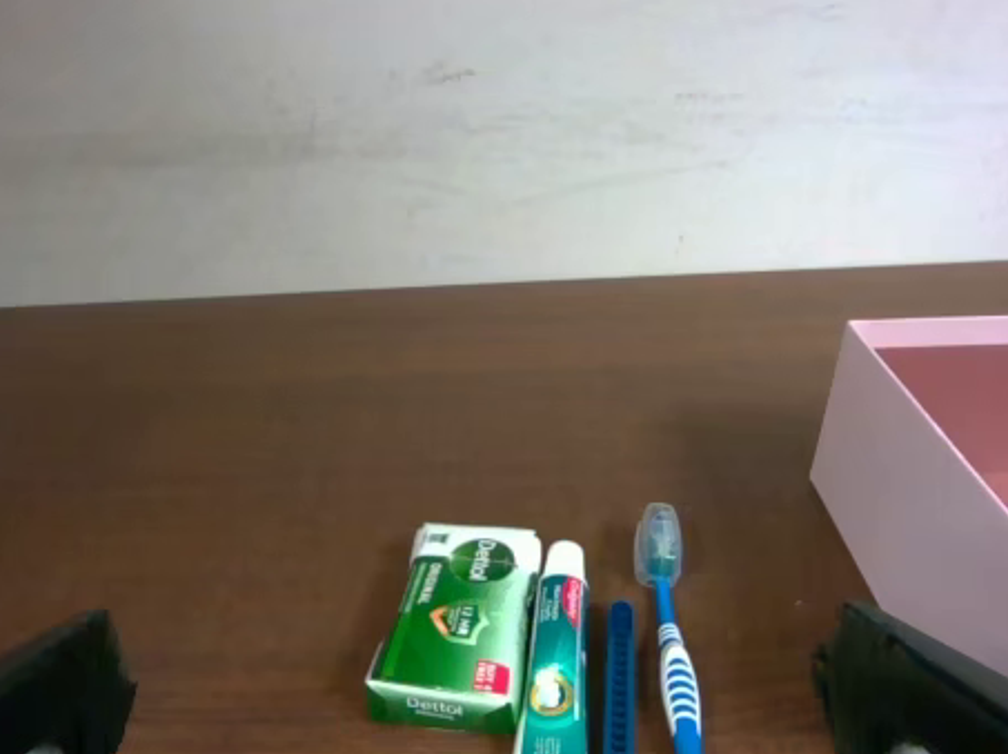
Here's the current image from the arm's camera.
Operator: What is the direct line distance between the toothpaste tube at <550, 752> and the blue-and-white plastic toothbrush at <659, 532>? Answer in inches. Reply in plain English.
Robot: Straight-line distance, the toothpaste tube at <550, 752> to the blue-and-white plastic toothbrush at <659, 532>: 4.5 in.
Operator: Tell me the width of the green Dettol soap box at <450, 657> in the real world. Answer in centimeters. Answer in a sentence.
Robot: The breadth of the green Dettol soap box at <450, 657> is about 5.1 cm.
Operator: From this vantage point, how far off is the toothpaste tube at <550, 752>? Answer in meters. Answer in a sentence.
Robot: In this image, the depth of the toothpaste tube at <550, 752> is roughly 0.247 m.
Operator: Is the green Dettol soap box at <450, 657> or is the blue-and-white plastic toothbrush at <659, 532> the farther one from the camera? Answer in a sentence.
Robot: Of the green Dettol soap box at <450, 657> and the blue-and-white plastic toothbrush at <659, 532>, the more distant from the viewpoint is the blue-and-white plastic toothbrush.
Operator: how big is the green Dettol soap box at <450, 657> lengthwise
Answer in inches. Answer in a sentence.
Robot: Measured end to end, the green Dettol soap box at <450, 657> is approximately 3.3 in.
